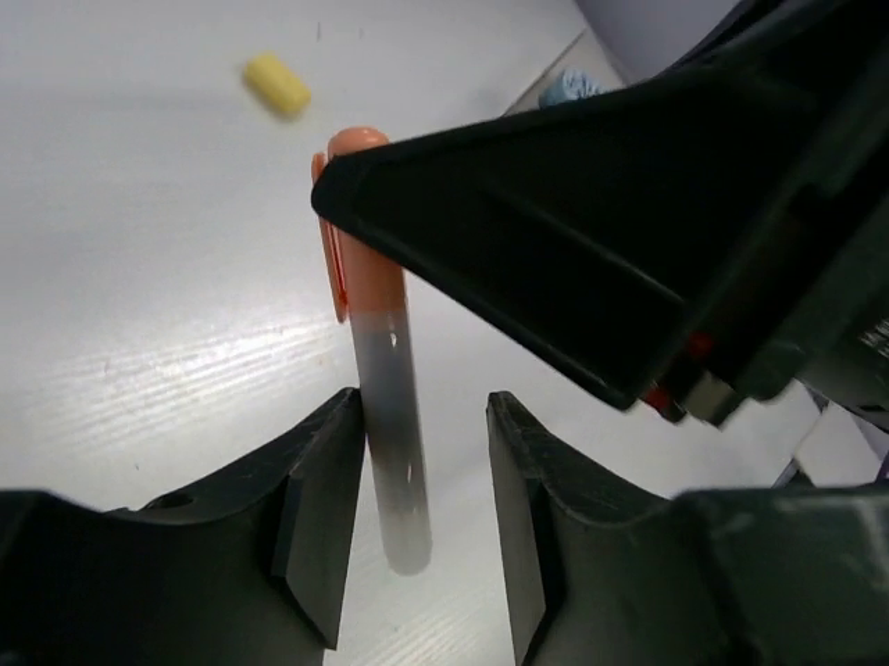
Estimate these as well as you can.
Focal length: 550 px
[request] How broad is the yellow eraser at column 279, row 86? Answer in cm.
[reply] about 2.5 cm
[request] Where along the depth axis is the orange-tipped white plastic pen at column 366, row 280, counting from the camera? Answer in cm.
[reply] about 12.8 cm
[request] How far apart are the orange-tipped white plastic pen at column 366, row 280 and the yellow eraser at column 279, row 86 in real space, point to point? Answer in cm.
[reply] about 28.3 cm
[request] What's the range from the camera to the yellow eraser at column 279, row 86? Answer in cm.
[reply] about 35.0 cm
